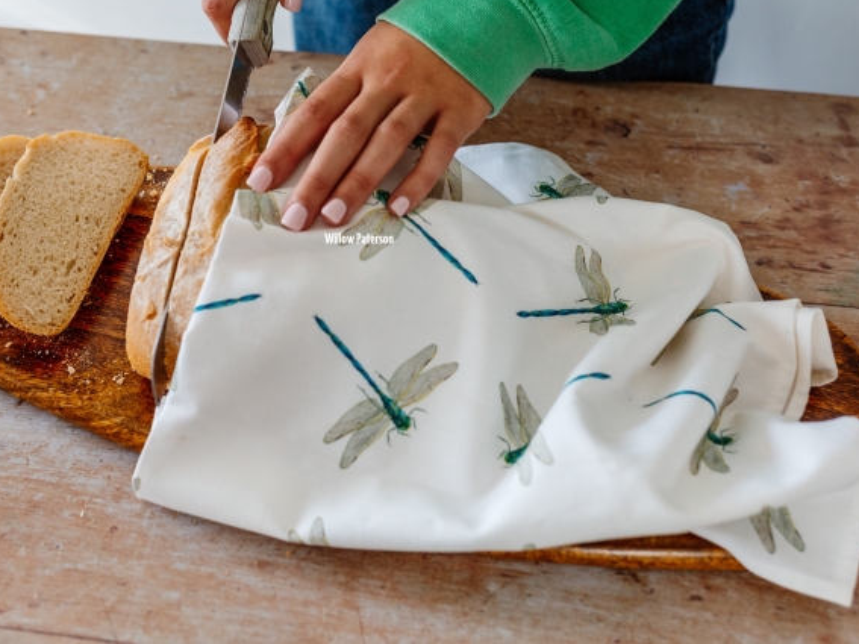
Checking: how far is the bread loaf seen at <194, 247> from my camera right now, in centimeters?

~59.2 cm

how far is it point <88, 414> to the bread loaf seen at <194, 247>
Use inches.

~4.1 in

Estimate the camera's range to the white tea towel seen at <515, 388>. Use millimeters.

~572 mm

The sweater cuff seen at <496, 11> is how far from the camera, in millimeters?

~601 mm

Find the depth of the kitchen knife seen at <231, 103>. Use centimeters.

~64.3 cm

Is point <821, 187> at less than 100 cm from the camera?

yep

